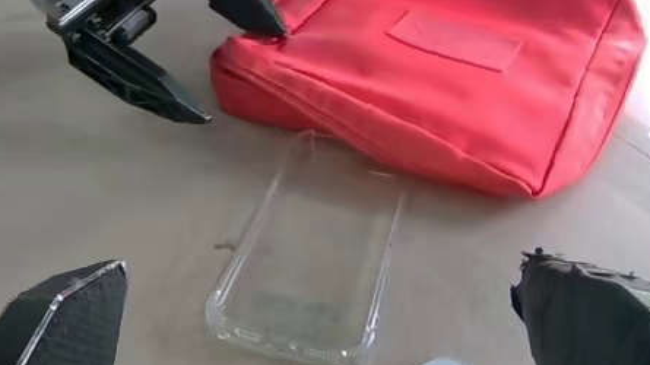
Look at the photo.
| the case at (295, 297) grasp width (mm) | 64 |
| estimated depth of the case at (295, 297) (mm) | 227 |
